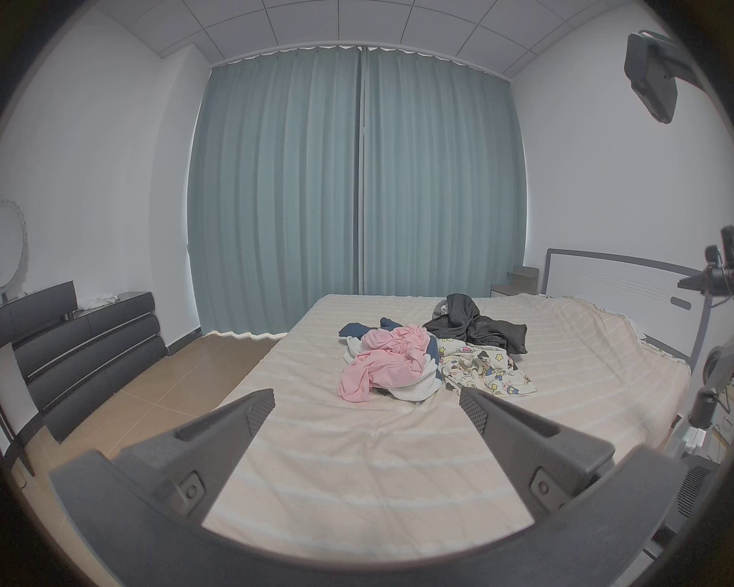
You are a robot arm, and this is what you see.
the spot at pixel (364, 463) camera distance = 0.28 metres.
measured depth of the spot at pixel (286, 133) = 1.32 metres.
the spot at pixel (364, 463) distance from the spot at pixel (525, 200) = 2.47 metres.
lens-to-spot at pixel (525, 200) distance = 1.60 metres.
